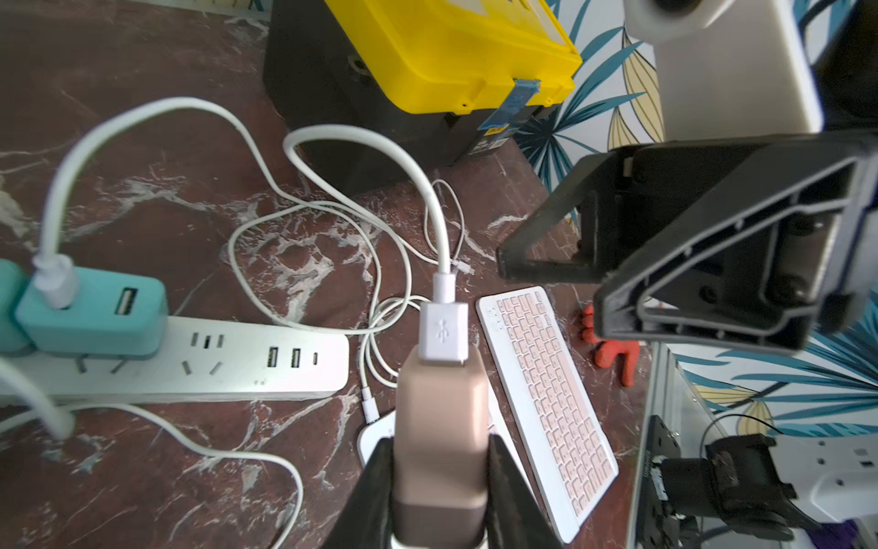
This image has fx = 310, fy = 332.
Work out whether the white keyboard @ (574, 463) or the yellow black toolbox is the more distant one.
the white keyboard
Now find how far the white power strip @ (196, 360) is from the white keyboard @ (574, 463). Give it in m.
approximately 0.384 m
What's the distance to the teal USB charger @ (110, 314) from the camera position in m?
approximately 0.131 m
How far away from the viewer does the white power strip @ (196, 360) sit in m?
approximately 0.177 m
